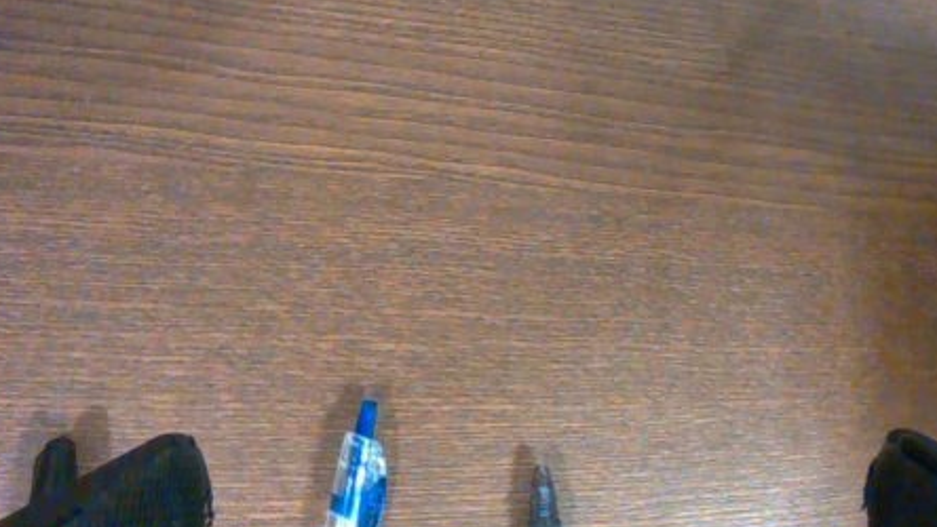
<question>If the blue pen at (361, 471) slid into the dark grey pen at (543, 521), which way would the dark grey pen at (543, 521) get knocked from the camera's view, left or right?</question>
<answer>Right</answer>
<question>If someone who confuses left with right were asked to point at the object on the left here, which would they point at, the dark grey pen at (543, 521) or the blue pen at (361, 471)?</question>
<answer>The dark grey pen</answer>
